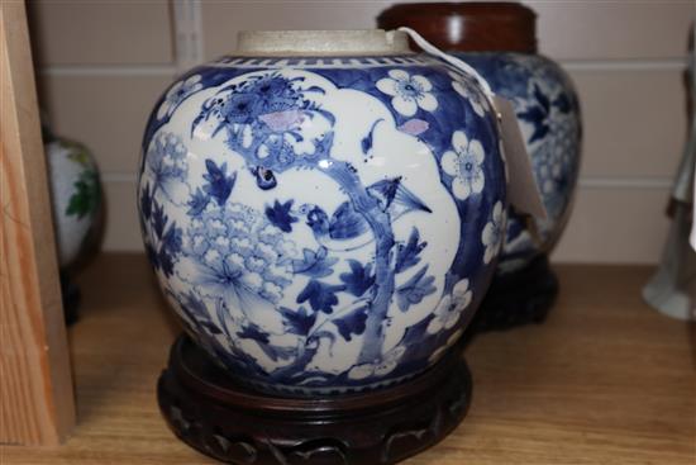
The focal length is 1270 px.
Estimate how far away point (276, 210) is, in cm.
67.4
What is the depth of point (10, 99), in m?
0.701
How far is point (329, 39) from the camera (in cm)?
71.4
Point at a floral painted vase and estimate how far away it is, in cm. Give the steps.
Pixel: (323, 208)
Edges: (138, 183), (503, 233)
Span in pixels = √((503 − 138)² + (233 − 183)²) = 368 px
Physical span ≈ 20.0 cm
Depth = focal length × physical span ÷ span in pixels = 1270 × 20.0 ÷ 368 = 69.0 cm
